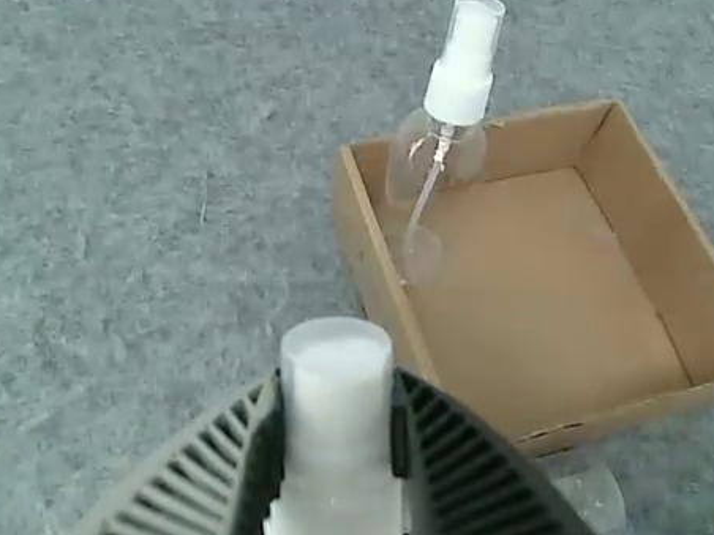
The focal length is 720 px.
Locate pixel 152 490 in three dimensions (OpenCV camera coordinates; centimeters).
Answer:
(-2.7, 3.0, 9.6)

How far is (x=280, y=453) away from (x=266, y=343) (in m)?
0.260

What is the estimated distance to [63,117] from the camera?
1.402 ft

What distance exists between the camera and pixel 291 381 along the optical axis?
0.123 m

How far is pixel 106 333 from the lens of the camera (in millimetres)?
372

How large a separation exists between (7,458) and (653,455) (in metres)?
0.320

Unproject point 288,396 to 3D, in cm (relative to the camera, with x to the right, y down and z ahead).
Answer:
(-1.2, 2.3, 12.5)

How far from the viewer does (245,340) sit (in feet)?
1.250

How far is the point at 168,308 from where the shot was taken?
383 millimetres

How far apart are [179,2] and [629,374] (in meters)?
0.364

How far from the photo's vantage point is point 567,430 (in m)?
0.331

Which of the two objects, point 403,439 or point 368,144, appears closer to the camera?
point 403,439

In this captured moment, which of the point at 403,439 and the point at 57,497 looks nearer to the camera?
the point at 403,439

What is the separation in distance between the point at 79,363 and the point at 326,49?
0.839 ft

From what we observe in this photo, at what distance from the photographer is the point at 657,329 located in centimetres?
41.3

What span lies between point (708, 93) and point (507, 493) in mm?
496

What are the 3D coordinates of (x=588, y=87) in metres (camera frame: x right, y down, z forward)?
(0.161, -0.125, 0.501)

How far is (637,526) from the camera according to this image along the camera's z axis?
35.0cm

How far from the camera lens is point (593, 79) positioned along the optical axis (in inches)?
19.92

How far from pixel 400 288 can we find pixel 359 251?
4.7cm
